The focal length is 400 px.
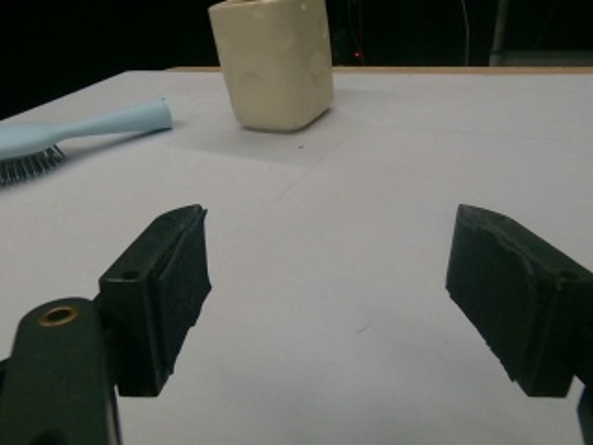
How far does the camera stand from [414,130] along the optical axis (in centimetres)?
32.9

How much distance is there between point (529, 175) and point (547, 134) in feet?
0.213

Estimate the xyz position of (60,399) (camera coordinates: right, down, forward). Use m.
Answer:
(-0.030, 0.023, 0.051)

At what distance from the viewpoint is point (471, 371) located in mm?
150

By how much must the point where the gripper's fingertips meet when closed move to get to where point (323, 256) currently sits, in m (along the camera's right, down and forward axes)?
(0.006, 0.012, 0.104)

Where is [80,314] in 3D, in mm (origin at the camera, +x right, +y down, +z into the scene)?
(-36, 15, 67)

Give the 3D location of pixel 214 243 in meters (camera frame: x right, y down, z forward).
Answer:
(-0.049, 0.013, 0.240)

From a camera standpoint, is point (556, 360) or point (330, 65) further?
point (330, 65)

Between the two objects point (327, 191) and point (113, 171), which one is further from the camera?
point (113, 171)

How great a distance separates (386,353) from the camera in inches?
6.37

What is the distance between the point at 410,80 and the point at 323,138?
0.162 meters

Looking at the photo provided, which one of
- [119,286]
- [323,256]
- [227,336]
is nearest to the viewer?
[119,286]

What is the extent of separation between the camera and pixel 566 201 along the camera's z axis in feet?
0.745

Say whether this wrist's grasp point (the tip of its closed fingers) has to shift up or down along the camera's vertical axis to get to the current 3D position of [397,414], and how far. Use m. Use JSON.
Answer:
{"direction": "down", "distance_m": 0.061}

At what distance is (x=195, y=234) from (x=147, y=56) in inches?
65.35

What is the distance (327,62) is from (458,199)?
188 millimetres

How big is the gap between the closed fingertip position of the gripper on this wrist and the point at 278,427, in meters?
0.075

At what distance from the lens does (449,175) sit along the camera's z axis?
0.873 ft

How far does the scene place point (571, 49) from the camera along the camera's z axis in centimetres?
141.9

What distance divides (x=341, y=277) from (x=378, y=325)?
0.116 ft

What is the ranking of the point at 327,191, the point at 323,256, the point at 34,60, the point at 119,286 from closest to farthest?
the point at 119,286 < the point at 323,256 < the point at 327,191 < the point at 34,60

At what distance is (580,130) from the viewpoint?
29.2 centimetres

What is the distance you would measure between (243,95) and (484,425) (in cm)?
30.6

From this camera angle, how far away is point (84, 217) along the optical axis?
29.0 cm

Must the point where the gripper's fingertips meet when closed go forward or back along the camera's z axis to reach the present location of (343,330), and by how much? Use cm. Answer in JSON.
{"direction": "forward", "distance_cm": 6.1}

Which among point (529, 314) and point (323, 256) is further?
point (323, 256)

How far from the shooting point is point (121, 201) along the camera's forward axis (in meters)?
0.302
